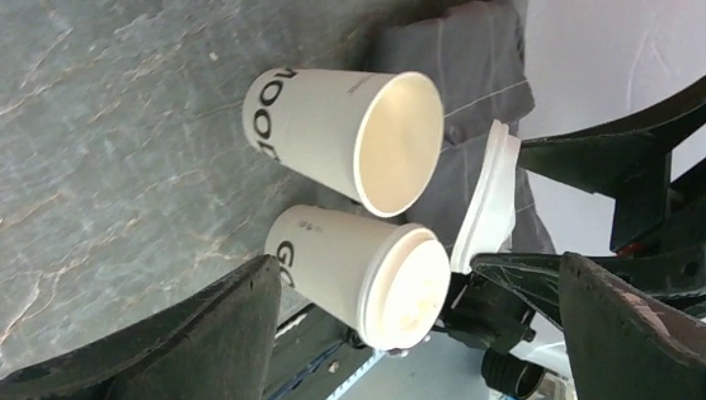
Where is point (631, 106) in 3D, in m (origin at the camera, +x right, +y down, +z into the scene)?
(0.359, -0.121, 0.665)

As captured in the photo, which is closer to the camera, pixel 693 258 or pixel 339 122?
pixel 693 258

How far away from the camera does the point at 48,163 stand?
0.292 meters

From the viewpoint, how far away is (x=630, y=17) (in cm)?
62.4

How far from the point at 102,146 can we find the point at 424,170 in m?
0.181

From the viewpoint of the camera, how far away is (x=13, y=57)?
267 millimetres

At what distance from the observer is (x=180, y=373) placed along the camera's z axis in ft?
0.298

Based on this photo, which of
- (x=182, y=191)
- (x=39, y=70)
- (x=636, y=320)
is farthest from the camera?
(x=182, y=191)

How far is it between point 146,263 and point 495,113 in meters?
0.348

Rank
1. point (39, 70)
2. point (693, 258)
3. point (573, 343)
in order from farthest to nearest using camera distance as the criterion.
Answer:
point (39, 70) → point (693, 258) → point (573, 343)

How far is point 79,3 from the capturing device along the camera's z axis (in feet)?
0.921

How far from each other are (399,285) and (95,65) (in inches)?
8.30

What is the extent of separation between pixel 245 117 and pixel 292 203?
0.295 ft

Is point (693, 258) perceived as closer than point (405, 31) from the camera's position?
Yes

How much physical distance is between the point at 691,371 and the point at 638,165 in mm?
255

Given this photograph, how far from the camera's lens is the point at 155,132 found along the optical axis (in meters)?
0.330

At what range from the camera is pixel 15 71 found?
26.9cm

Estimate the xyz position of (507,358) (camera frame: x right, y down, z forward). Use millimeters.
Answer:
(247, 253, 852)

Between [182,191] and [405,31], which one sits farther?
[405,31]

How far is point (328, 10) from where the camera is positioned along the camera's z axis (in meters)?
0.407

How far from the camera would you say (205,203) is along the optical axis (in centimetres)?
37.2

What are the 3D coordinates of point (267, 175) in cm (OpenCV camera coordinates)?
(-6.0, -1.8, 40.7)

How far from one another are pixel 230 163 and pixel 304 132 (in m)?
0.072
